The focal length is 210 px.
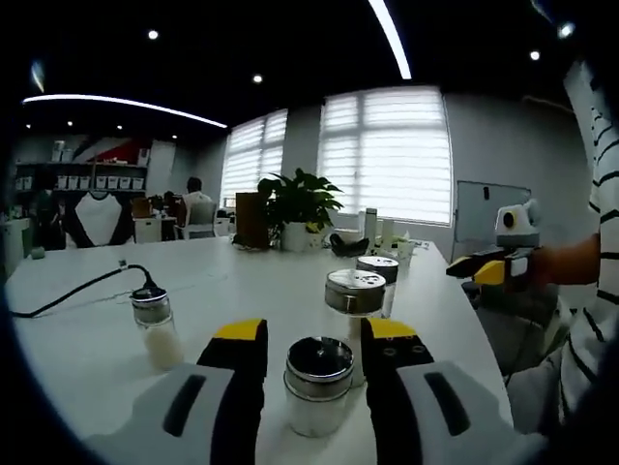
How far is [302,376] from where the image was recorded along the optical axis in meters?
0.093

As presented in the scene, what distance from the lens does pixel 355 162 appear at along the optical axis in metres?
2.432

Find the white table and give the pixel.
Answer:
(77, 320)

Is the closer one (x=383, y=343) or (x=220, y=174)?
(x=383, y=343)

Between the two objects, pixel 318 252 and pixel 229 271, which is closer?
pixel 229 271

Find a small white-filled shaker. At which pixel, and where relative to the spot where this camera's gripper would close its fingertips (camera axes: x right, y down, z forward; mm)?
(155,326), offset (-150, 42, 6)

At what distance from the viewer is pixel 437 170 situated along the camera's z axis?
1915 millimetres

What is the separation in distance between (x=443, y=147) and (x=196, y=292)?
98.28 inches

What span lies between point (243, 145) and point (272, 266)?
3.716 metres

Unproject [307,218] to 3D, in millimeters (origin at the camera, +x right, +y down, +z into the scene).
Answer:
(-40, -49, 888)

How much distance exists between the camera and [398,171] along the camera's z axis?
215.4 centimetres

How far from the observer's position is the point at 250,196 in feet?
2.896

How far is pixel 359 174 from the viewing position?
7.924 feet

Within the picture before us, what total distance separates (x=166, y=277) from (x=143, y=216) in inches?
98.54

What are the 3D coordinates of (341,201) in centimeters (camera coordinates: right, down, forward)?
(32.5, -36.5, 255.5)

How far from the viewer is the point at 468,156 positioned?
1654 mm

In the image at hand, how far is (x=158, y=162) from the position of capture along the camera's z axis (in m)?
3.511

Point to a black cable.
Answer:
(83, 286)

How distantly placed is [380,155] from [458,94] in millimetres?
1384

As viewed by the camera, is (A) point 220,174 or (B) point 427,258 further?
(A) point 220,174
